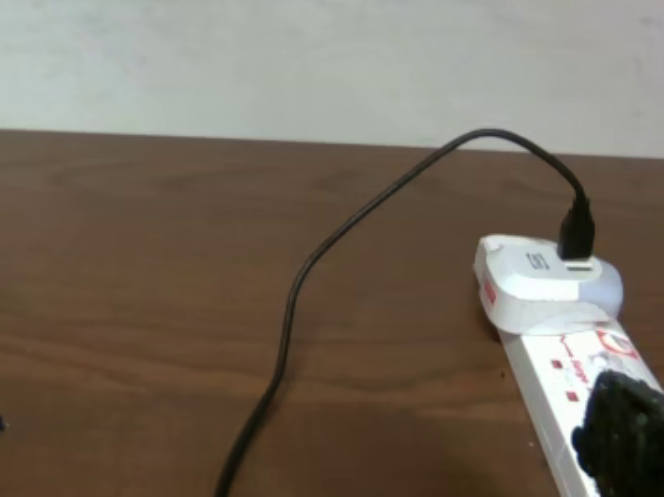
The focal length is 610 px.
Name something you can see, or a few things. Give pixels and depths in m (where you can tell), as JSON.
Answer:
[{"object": "strip", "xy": [556, 355], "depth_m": 0.334}, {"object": "cable", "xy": [281, 365]}]

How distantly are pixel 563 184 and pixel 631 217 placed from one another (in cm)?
6.7

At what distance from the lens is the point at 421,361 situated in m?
0.363

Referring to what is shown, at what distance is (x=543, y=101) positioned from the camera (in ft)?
1.987

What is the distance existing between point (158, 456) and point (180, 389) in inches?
1.74

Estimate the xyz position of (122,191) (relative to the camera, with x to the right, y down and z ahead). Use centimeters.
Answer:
(-18.3, -5.0, 51.2)

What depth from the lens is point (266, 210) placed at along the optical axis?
50.2 centimetres

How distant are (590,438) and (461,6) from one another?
52.6 cm

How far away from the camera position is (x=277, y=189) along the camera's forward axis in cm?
53.2

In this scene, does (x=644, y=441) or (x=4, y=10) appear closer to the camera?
(x=644, y=441)

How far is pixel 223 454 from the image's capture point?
0.296m

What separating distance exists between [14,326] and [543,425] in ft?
1.004

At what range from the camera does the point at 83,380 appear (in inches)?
12.87

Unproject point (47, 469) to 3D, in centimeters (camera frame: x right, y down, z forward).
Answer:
(-13.5, 10.6, 27.8)

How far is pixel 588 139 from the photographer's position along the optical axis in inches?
24.70

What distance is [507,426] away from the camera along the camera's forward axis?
0.327m

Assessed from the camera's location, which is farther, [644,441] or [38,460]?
[38,460]

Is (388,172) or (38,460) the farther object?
(388,172)
